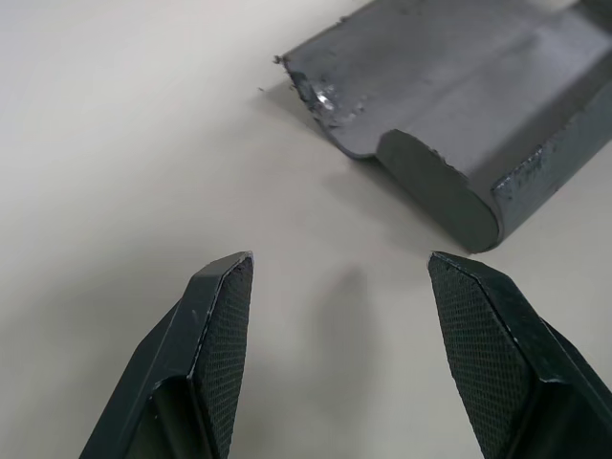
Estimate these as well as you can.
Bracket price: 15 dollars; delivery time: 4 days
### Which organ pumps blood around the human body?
The heart

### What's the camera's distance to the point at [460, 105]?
about 16.3 cm

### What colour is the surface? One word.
White

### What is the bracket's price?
15 dollars

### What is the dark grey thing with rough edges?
A bent piece of sheet-like material

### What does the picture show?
A dark grey, curved piece with rough, chipped edges lies on a plain pale surface, beyond two black gripper fingers.

